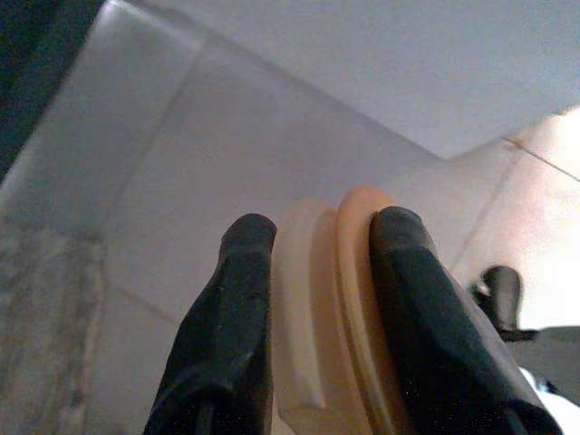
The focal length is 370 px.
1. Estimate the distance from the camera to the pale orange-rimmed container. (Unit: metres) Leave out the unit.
0.070
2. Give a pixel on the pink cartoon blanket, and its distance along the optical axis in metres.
Not visible
